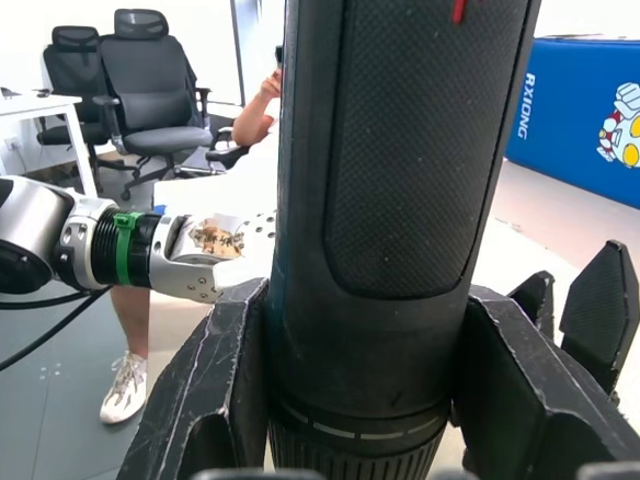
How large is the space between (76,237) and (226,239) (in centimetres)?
10.2

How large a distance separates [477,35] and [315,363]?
0.05m

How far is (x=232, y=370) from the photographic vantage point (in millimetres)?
61

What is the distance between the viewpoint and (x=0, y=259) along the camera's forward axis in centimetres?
26.9

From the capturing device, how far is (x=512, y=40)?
0.06 metres

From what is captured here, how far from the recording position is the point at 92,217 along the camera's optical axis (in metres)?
0.29

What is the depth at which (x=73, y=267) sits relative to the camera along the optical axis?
287mm

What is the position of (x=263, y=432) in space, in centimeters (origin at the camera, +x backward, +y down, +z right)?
(-7.5, 3.4, -1.0)

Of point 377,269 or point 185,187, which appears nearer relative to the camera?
point 377,269

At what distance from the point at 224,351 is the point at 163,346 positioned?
27.8 centimetres

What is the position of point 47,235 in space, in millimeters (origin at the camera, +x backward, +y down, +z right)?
(-283, -3, -180)

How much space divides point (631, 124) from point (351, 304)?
0.59 meters

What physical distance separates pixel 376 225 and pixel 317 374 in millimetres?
28

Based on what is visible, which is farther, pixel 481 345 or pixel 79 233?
pixel 79 233

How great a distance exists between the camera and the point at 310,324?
6.8cm

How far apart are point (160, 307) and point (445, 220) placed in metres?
0.34

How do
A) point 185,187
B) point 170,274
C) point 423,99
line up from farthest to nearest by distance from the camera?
point 185,187 > point 170,274 > point 423,99

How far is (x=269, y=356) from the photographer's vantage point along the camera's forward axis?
78mm

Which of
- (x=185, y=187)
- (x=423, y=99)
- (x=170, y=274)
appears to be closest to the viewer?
(x=423, y=99)

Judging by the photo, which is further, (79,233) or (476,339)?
(79,233)

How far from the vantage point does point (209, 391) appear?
5.9 cm

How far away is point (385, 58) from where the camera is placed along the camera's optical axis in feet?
0.18

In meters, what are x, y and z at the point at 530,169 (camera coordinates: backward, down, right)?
(-0.657, -0.109, 0.325)
